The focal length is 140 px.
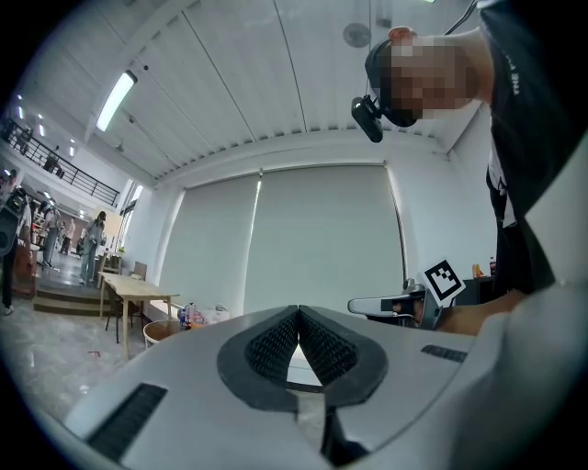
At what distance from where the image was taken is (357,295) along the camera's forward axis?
48.90 inches

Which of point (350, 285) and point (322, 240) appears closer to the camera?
point (350, 285)

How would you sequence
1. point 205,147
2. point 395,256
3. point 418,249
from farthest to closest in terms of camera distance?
point 205,147 → point 395,256 → point 418,249

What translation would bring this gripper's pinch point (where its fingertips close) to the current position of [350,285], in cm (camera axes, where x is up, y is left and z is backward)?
(-43.4, -53.7, -117.5)

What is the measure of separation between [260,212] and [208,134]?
4.709 feet

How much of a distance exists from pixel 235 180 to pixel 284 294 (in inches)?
72.11

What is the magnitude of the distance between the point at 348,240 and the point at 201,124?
94.89 inches

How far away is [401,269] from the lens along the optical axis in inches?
47.59

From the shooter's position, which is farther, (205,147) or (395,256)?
(205,147)

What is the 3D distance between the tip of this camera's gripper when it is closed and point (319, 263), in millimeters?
1340

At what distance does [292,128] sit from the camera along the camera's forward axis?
5.096ft

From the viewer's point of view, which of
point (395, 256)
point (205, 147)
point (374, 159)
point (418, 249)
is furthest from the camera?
point (205, 147)

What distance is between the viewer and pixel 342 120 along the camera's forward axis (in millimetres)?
1370

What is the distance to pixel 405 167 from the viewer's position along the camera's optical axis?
1.314m

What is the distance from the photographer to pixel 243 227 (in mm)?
1745

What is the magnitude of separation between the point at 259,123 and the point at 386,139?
1.633 m

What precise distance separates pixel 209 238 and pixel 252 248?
2.498ft

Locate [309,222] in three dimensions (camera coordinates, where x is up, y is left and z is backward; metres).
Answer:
(0.154, -0.153, -1.560)

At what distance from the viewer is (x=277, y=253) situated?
1.532m

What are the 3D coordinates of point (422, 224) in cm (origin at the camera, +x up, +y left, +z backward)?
(12.2, -130.6, -113.8)

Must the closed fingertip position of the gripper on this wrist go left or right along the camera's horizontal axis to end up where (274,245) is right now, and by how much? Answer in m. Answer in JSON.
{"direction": "left", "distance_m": 0.253}

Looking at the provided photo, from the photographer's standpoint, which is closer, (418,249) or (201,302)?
(418,249)

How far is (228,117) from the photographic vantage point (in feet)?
4.377

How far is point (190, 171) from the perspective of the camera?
2.003 metres

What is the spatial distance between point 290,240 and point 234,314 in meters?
1.141

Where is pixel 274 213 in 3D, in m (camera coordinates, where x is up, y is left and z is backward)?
(0.282, 0.266, -1.689)

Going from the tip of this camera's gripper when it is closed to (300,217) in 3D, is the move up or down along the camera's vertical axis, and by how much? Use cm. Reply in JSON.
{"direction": "up", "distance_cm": 27.6}
